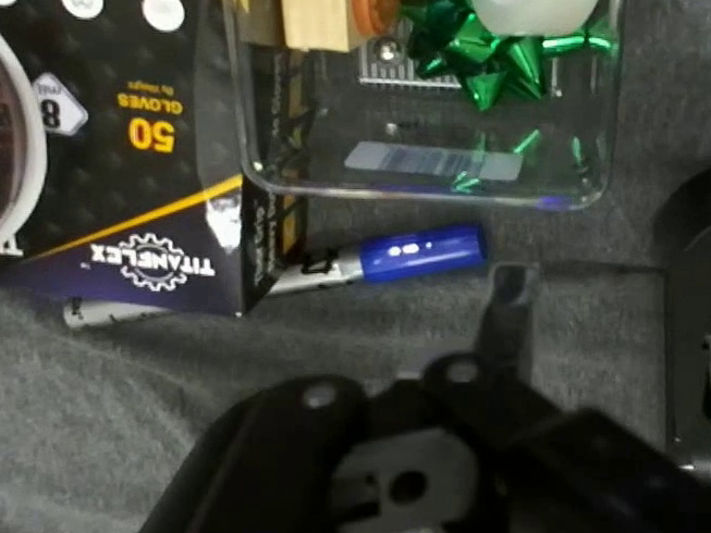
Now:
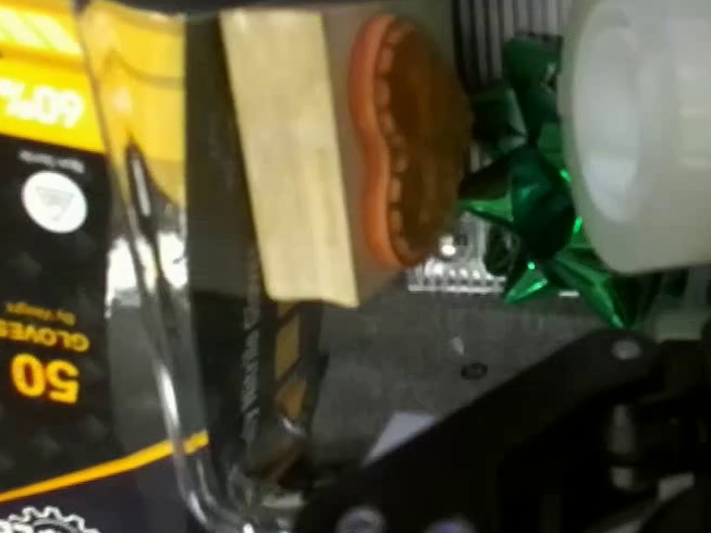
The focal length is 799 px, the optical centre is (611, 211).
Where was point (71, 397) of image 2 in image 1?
[168, 147]
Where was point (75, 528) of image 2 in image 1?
[166, 249]
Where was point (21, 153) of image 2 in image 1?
out of view
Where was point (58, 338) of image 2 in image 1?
[162, 105]
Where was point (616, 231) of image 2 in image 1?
[514, 7]
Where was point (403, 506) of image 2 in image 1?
on the gripper
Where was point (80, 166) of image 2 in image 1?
out of view
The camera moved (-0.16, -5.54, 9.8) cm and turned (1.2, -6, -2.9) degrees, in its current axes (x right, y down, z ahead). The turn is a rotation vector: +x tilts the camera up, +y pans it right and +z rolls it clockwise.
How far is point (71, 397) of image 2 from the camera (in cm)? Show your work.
In image 1: (168, 147)
Lens distortion: small
Without the rotation = (168, 147) rotated by (-1.2, 6, 2.9) degrees = (275, 147)
Shift in y = 147 - 397 = -250 px
Pixels from centre = 147 - 211 = -64 px
Depth = (focal length * move down - pixels from centre * move ahead) / shift = (799 * (-5.54) - (-64) * 9.8) / (-250) = (-4426.46 - (-627.2)) / (-250) = -3799.26 / (-250) = 15.2 cm
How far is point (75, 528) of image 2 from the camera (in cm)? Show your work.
In image 1: (166, 249)
Lens distortion: small
Without the rotation = (166, 249) rotated by (-1.2, 6, 2.9) degrees = (268, 244)
Shift in y = 244 - 528 = -284 px
Pixels from centre = 244 - 211 = 33 px
Depth = (focal length * move down - pixels from centre * move ahead) / shift = (799 * (-5.54) - 33 * 9.8) / (-284) = (-4426.46 - 323.4) / (-284) = -4749.86 / (-284) = 16.7 cm
